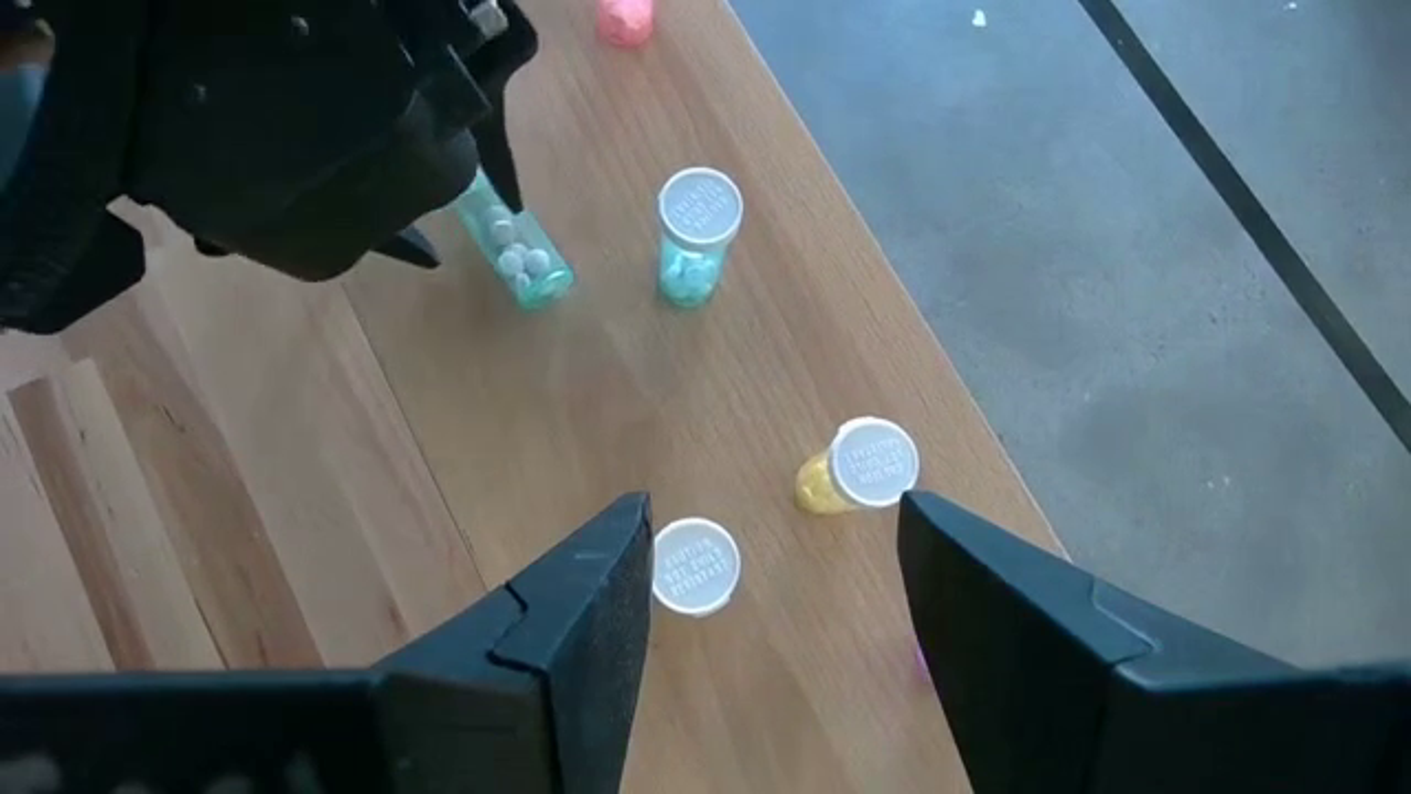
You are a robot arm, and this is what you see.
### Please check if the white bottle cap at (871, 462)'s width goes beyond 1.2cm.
Yes

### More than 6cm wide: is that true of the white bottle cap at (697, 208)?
No

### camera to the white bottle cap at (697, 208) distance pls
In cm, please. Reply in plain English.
Roughly 22.2cm from the viewpoint.

